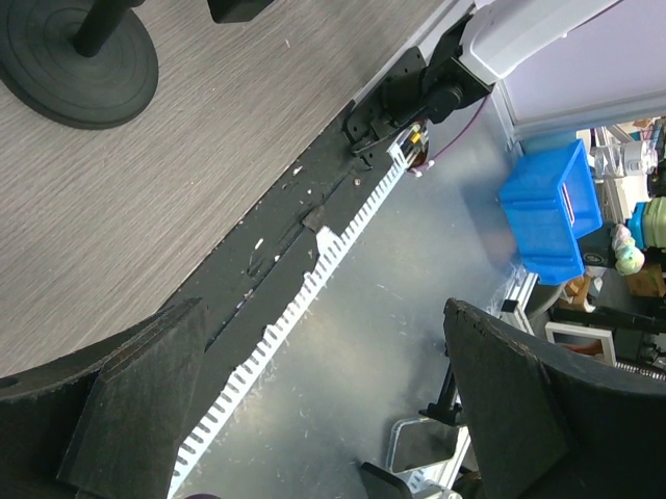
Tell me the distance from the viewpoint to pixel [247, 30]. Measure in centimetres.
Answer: Roughly 40.8 centimetres.
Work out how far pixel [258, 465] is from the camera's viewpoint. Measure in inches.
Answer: Roughly 16.8 inches.
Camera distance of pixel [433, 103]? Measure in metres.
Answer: Roughly 0.460 metres.
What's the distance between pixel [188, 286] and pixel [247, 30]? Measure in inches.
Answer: Roughly 10.3 inches.
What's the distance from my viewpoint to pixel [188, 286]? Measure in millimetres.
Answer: Roughly 375 millimetres.
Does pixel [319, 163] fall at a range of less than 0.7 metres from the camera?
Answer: Yes.
